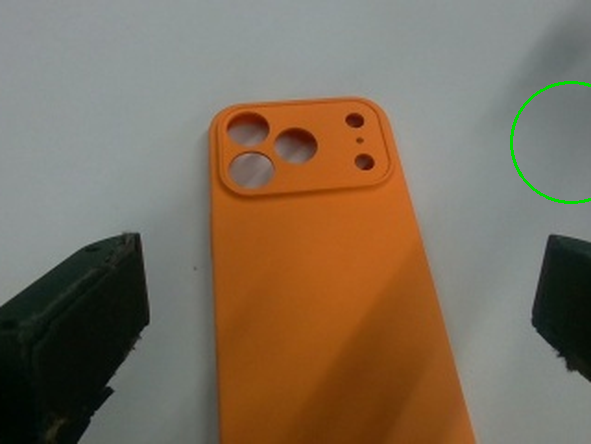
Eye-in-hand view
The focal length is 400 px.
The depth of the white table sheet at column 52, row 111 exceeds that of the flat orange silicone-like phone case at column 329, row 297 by 45 mm.
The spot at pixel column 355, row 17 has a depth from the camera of 202 mm.
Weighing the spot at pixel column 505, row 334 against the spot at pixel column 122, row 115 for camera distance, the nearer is the spot at pixel column 505, row 334.
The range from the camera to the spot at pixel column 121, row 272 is 78 mm.
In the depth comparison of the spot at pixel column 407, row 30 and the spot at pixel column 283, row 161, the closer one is the spot at pixel column 283, row 161.
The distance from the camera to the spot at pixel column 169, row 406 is 126 mm.
